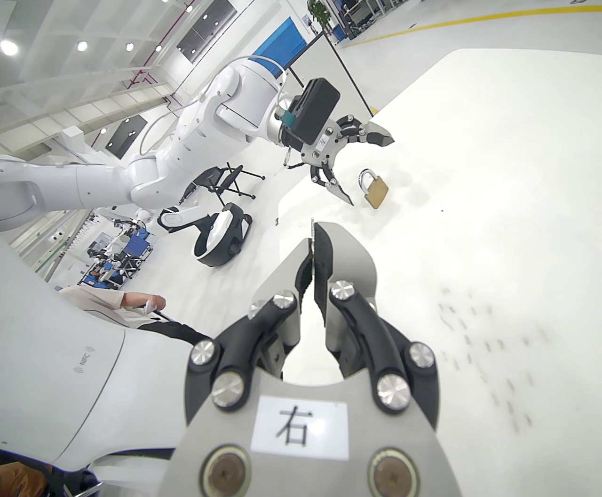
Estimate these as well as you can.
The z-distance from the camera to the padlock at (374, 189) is 36.2cm.
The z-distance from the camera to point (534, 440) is 12.8cm.
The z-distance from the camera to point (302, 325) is 33.3cm.
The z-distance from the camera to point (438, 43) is 235.1cm.
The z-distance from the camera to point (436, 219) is 28.1cm.
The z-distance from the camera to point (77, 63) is 365.3cm.
